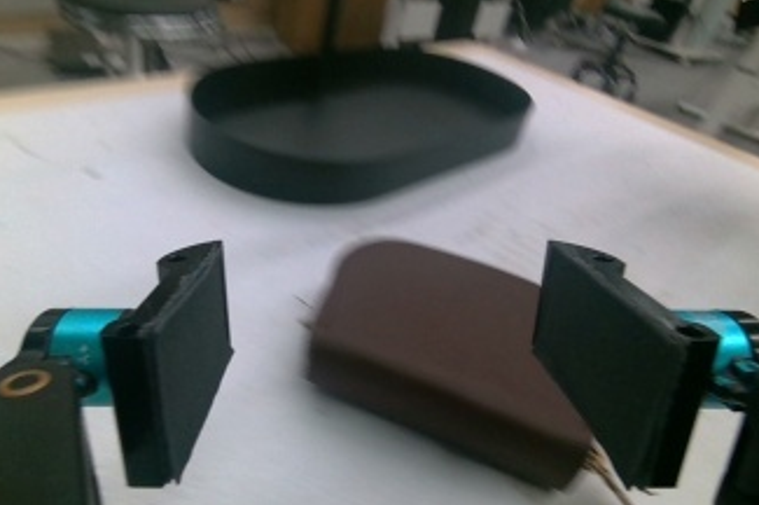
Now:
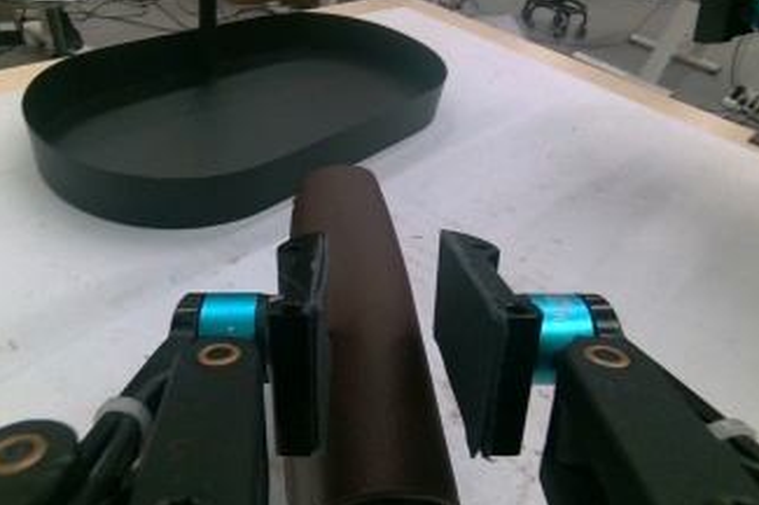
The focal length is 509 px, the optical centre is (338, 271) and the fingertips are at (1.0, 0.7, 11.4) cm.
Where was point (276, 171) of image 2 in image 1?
[391, 167]
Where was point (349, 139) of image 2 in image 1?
[447, 150]
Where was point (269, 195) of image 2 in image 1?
[383, 185]
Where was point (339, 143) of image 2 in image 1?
[440, 153]
